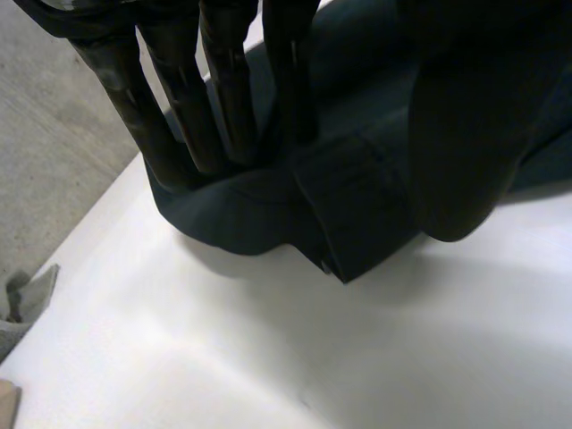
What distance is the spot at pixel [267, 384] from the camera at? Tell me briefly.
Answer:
The distance from the camera to the spot at pixel [267, 384] is 14.7 cm.
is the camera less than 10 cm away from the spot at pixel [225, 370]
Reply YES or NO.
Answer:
NO
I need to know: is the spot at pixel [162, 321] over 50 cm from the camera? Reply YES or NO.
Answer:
NO
